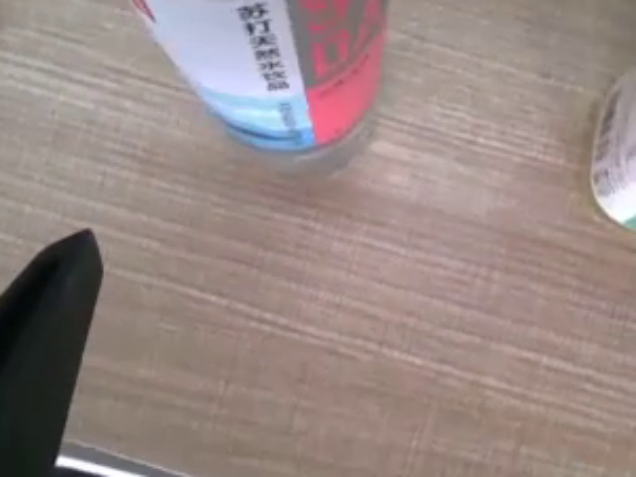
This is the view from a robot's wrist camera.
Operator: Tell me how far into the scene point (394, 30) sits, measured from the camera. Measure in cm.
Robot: 25.4 centimeters.
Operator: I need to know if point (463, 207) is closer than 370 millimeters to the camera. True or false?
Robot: True.
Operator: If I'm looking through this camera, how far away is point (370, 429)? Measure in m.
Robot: 0.234 meters.
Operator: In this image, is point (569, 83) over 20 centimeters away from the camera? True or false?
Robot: True.
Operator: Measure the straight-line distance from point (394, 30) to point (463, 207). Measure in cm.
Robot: 6.9 centimeters.
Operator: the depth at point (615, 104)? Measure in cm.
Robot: 22.9 centimeters.
